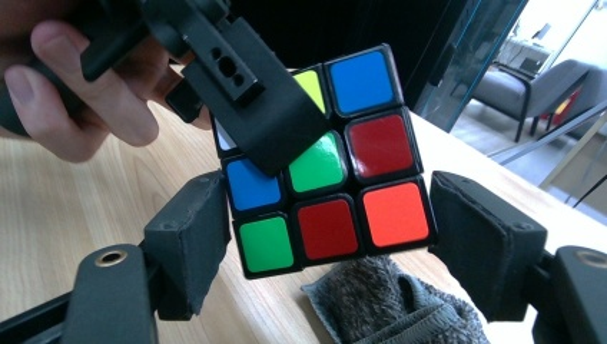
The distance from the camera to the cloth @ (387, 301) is 15.9 cm.
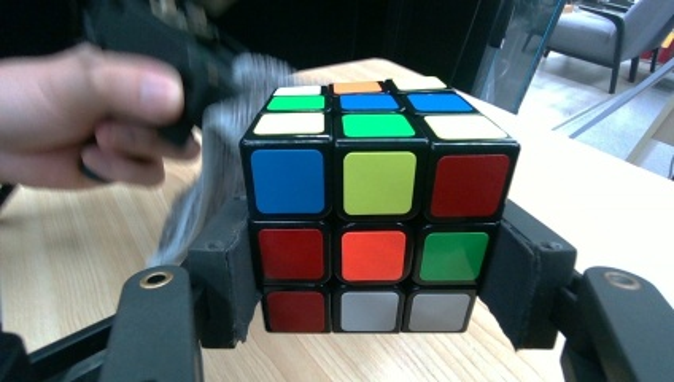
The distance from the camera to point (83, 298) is 22.3 cm.
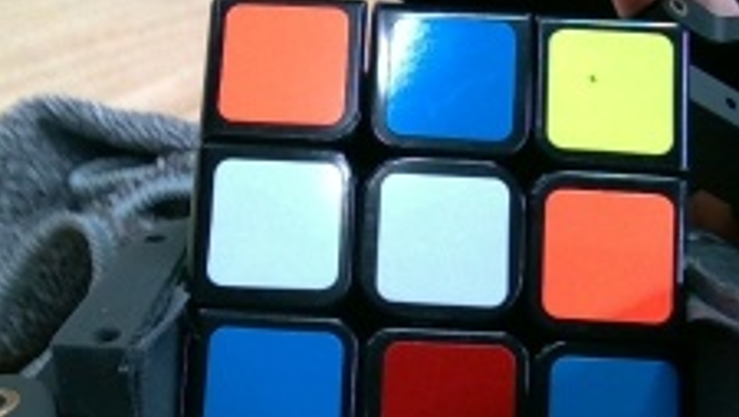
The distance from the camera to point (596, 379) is 8.4 cm.
